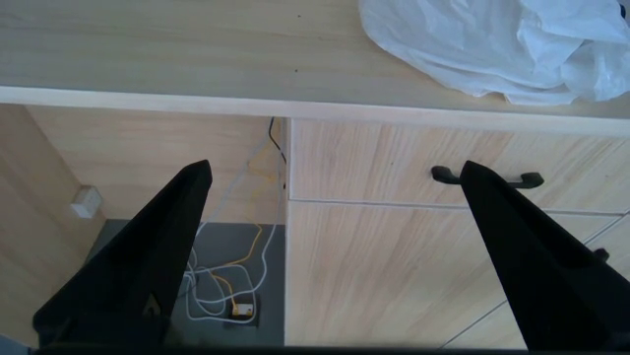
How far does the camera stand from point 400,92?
1.085 feet

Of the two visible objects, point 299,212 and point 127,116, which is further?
point 127,116

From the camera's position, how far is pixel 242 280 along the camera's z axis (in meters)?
1.17

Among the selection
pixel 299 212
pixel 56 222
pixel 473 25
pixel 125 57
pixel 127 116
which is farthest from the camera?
pixel 56 222

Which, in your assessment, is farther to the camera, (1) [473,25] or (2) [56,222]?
(2) [56,222]

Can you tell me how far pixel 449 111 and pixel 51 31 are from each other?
43.9cm

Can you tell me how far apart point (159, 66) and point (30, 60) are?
0.415ft

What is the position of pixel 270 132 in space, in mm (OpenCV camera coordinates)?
(-126, -145, 937)

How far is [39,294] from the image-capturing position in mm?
1011

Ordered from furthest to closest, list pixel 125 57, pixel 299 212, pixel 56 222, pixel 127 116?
pixel 56 222 → pixel 127 116 → pixel 299 212 → pixel 125 57

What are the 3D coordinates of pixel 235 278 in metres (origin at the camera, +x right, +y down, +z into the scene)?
(-0.282, 0.349, 1.170)

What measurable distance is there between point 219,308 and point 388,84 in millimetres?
1025

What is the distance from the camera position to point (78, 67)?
32.3 cm

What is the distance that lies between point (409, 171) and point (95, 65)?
1.174 ft

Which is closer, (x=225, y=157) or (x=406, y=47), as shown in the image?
(x=406, y=47)

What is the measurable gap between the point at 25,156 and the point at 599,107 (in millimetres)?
1219

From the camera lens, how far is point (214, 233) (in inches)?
50.19

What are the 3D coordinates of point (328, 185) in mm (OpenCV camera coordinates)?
(19, 4, 405)

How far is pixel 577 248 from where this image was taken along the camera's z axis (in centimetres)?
8.4

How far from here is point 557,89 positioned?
1.029 ft

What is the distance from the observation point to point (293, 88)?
326mm

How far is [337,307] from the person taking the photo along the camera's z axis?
702 mm

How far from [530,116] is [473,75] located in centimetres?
7.1
